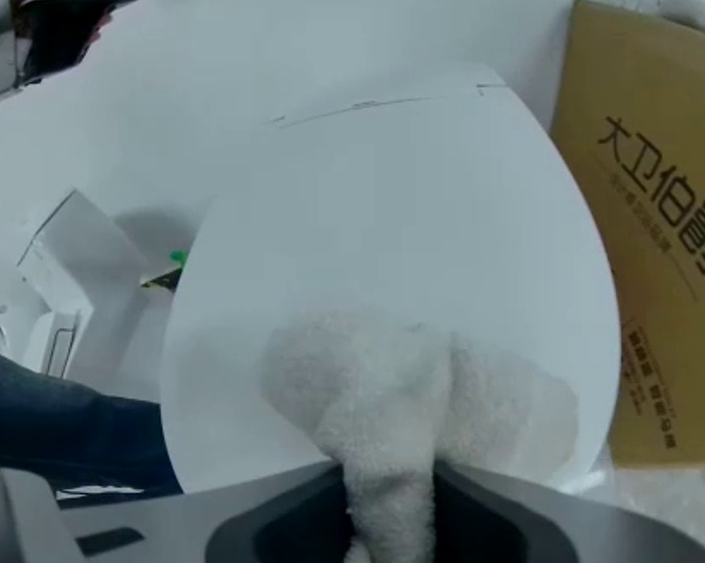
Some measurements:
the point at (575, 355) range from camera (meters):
0.11
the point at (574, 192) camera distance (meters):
0.17
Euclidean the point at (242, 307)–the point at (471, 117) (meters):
0.32
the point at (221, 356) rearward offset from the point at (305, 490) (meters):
0.12
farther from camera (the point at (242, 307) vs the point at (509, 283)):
point at (242, 307)
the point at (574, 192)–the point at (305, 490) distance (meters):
0.27
